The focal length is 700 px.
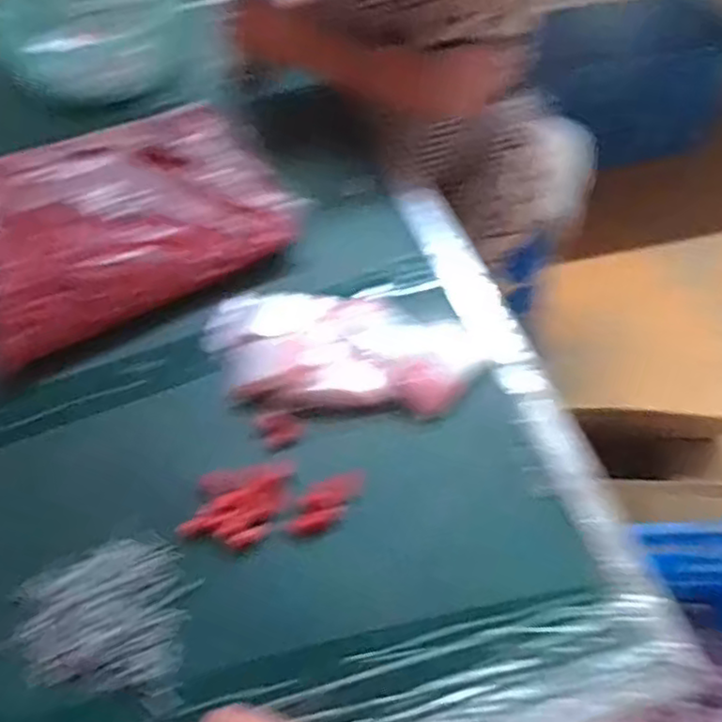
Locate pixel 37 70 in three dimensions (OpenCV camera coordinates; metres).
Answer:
(-0.495, -0.443, 1.062)

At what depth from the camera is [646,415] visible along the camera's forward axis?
1.347 m

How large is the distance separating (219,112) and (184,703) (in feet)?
2.447

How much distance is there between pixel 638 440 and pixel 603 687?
94.1cm

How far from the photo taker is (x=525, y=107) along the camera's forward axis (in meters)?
1.030

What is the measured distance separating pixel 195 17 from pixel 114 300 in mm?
617

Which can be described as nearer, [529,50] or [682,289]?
[529,50]

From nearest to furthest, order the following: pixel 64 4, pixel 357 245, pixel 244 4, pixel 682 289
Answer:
pixel 357 245, pixel 244 4, pixel 64 4, pixel 682 289

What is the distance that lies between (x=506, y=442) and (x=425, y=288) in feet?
0.676

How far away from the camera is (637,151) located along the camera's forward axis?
6.767 ft

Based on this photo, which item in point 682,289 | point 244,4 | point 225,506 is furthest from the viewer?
point 682,289

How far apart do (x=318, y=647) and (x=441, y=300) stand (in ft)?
1.199

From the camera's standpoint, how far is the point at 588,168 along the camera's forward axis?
4.204 feet

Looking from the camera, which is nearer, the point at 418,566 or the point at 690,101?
the point at 418,566

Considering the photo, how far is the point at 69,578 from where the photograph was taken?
545 millimetres

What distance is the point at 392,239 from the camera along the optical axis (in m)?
0.813

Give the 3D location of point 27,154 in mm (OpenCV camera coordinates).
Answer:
(-402, -249, 839)

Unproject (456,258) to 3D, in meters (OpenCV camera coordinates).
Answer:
(0.103, -0.109, 0.752)

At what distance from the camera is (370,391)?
0.636 metres

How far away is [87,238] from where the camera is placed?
0.714m

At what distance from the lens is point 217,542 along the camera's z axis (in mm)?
555

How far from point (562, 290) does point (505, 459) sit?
1.366 meters

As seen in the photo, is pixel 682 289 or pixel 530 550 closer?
pixel 530 550
